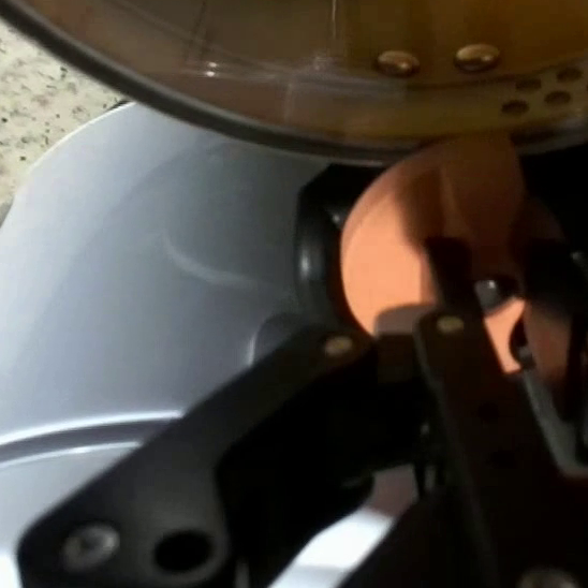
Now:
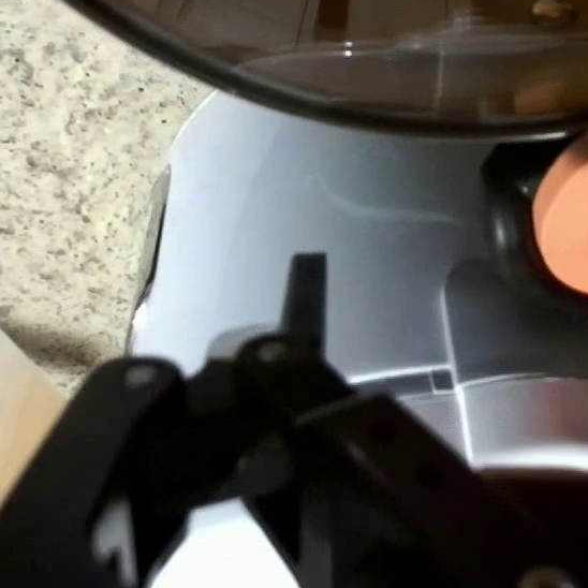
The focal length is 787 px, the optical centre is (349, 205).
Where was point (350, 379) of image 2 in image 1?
[134, 413]
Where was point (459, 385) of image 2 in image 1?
hidden
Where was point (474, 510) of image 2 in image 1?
on the gripper
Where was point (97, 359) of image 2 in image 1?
out of view
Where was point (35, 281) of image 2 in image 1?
out of view
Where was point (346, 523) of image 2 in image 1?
on the gripper
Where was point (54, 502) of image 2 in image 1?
on the gripper
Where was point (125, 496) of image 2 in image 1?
on the gripper
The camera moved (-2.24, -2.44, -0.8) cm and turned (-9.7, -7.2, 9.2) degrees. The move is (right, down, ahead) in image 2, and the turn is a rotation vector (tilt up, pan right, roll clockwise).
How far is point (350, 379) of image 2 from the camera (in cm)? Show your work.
In image 1: (134, 413)
Lens distortion: small
With the camera's turn undone = (134, 413) rotated by (9.7, 7.2, -9.2) degrees = (266, 295)
Disparity in x = 266 - 350 = -84 px
Pixels from centre = 266 - 349 = -83 px
Depth = (focal length * move right - pixels from centre * move ahead) / disparity = (787 * (-2.24) - (-83) * (-0.8)) / (-84) = (-1762.88 - 66.4) / (-84) = -1829.28 / (-84) = 21.8 cm
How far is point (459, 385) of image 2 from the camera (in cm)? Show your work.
In image 1: hidden, so can't triangulate
Estimated depth: about 20.9 cm
